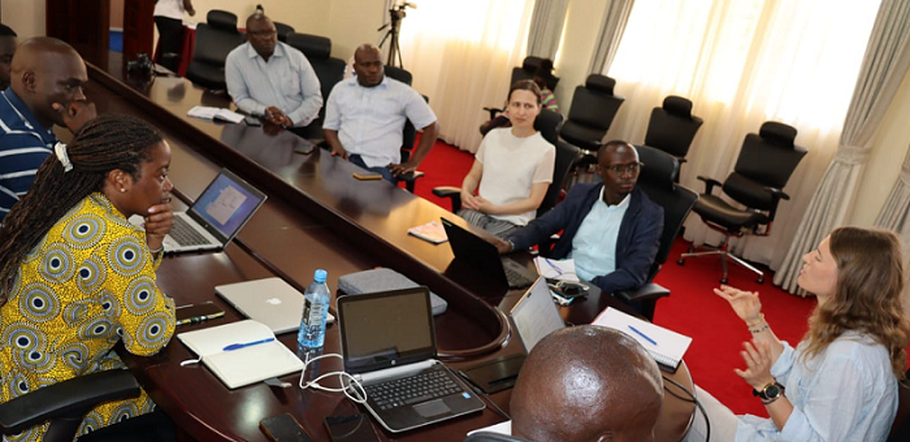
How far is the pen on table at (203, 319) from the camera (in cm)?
199.6
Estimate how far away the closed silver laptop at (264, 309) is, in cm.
215.2
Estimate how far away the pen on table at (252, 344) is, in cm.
188.3
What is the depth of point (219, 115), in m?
4.43
